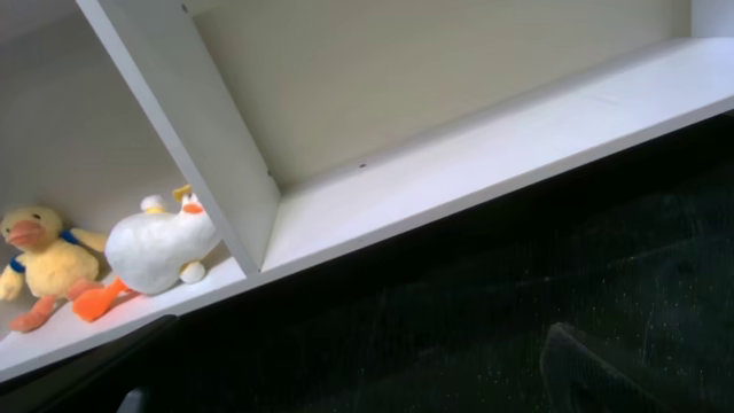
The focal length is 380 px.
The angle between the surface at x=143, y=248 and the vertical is 27 degrees.
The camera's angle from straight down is 64 degrees.
